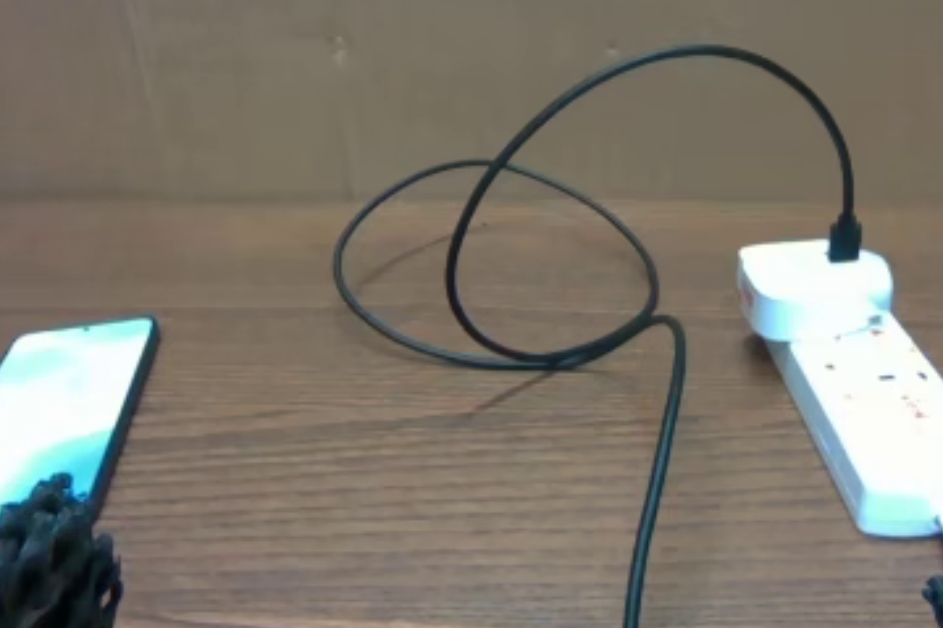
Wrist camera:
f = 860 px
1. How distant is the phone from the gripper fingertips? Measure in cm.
roughly 38.4cm
